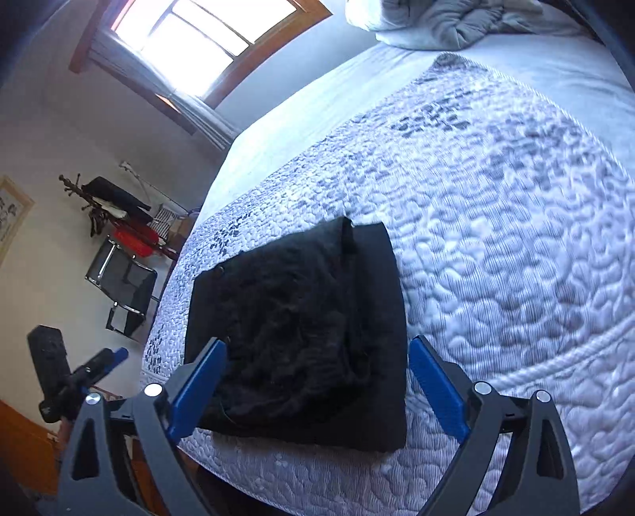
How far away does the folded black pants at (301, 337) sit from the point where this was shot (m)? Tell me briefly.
Roughly 0.190 m from the viewpoint.
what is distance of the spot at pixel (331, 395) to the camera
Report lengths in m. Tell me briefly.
Somewhere near 0.163 m.
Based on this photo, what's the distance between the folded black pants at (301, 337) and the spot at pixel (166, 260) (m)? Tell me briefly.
Somewhere around 2.585 m.
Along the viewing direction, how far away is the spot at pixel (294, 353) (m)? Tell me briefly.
The depth is 0.190 m.
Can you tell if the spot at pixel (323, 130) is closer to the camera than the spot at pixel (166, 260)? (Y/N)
Y.
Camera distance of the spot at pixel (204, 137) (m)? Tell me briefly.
1.953 m or so.
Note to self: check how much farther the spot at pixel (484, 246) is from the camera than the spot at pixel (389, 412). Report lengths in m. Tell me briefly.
0.031 m.
